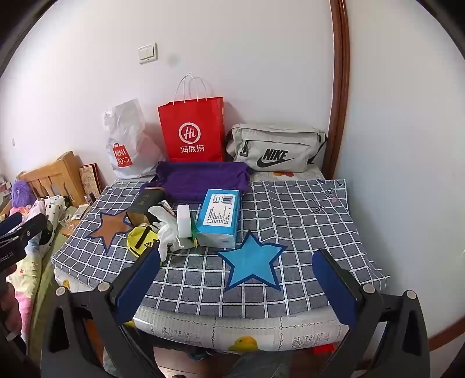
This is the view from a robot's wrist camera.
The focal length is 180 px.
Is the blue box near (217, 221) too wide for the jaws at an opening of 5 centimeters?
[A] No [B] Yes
[B] Yes
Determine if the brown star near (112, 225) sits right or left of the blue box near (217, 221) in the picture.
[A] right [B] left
[B] left
